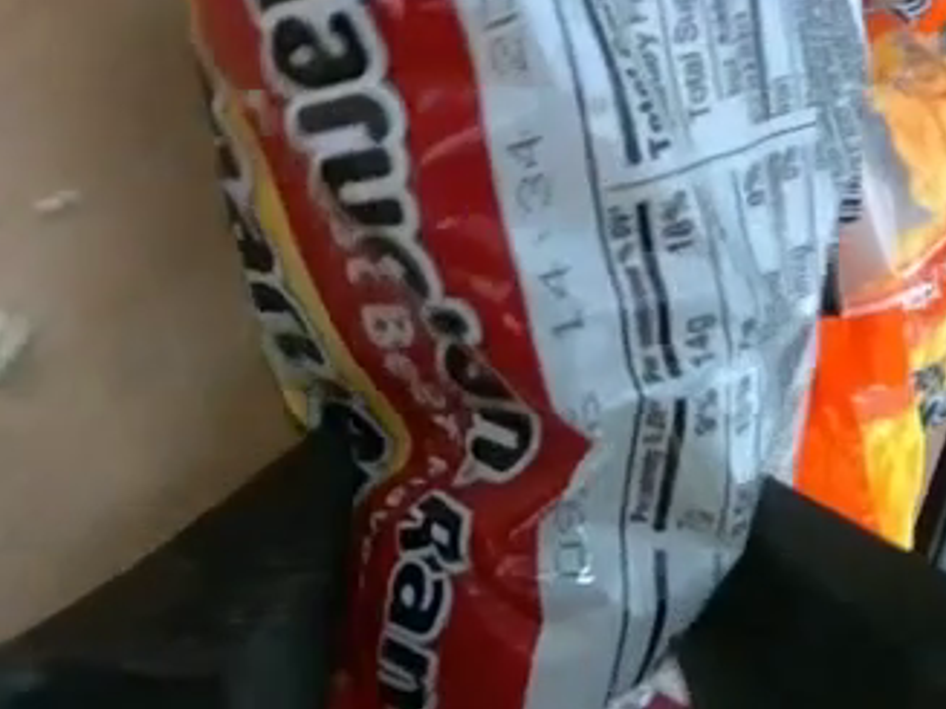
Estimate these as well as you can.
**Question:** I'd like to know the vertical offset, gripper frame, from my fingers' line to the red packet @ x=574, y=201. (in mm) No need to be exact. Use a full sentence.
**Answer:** The TCP, moving up or down in the tool frame to center on the red packet @ x=574, y=201, needs to go 38 mm up.

